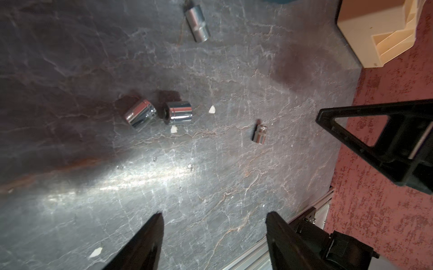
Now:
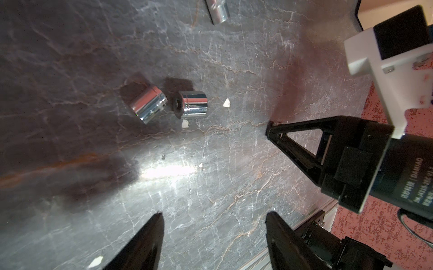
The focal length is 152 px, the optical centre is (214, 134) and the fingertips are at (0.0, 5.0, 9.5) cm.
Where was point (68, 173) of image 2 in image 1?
[72, 174]
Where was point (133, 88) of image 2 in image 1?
[127, 100]
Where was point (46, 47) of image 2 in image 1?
[53, 71]
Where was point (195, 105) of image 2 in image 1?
[180, 113]
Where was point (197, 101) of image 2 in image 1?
[183, 109]
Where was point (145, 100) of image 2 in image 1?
[137, 111]
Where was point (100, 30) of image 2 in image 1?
[98, 54]
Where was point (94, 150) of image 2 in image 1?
[94, 155]
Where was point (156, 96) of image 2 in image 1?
[146, 107]
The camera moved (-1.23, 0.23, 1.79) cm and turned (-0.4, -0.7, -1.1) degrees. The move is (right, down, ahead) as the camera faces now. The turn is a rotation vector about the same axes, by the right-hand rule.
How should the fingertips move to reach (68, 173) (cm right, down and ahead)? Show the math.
Same point in image 1: (72, 174)
Lens distortion: small
Without the rotation = (72, 174) rotated by (0.4, 0.7, 1.1) degrees = (75, 170)
Disparity in x = 75 - 68 = 7 px, too small to triangulate
Depth by eye ≈ 9.1 cm
Right of the camera = (x - centre x) · depth / focal length = (68 - 214) · 9.1 / 152 = -8.7 cm
Down from the camera = (y - centre y) · depth / focal length = (173 - 134) · 9.1 / 152 = 2.3 cm
From the fingertips = (right, down, depth) - fingertips = (-8.7, 2.3, 9.1) - (0.0, 5.0, 9.5) = (-8.7, -2.7, -0.4) cm
Between the fingers? no
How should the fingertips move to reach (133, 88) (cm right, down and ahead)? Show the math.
Same point in image 1: (127, 100)
Lens distortion: small
Without the rotation = (127, 100) rotated by (0.4, 0.7, 1.1) degrees = (130, 97)
Disparity in y = 97 - 88 = 9 px, too small to triangulate
Depth by eye ≈ 10.2 cm
Right of the camera ≈ -5.4 cm
Down from the camera ≈ -2.9 cm
From the fingertips = (right, down, depth) - fingertips = (-5.4, -2.9, 10.2) - (0.0, 5.0, 9.5) = (-5.4, -7.9, 0.7) cm
Between the fingers? no
